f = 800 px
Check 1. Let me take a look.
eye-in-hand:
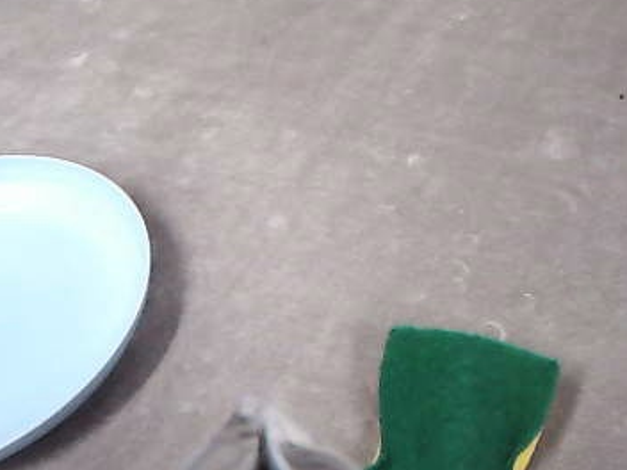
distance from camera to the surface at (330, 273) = 0.399 meters
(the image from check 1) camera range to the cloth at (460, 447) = 0.289 meters
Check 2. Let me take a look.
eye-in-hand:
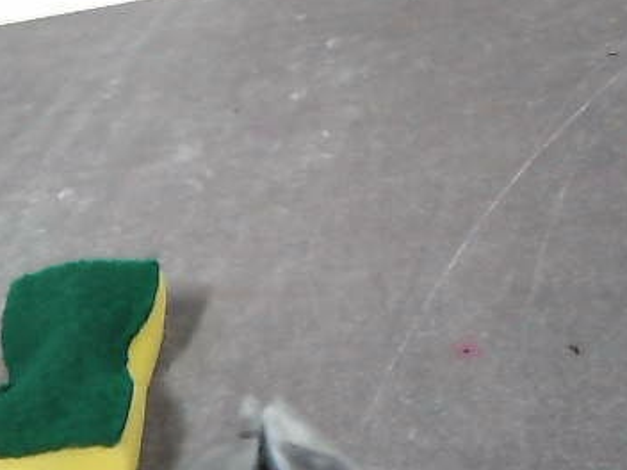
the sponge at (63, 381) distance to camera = 0.273 meters
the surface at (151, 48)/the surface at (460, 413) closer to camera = the surface at (460, 413)
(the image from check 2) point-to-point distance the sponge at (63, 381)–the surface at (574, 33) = 0.388 meters
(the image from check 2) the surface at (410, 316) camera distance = 0.321 meters
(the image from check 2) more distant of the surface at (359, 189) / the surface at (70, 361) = the surface at (359, 189)
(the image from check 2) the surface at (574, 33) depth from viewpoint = 0.516 meters
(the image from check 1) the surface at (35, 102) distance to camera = 0.525 meters
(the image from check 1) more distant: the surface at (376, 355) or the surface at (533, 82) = the surface at (533, 82)
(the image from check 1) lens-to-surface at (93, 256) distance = 0.411 meters
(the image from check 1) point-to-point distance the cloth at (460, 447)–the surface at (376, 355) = 0.081 meters
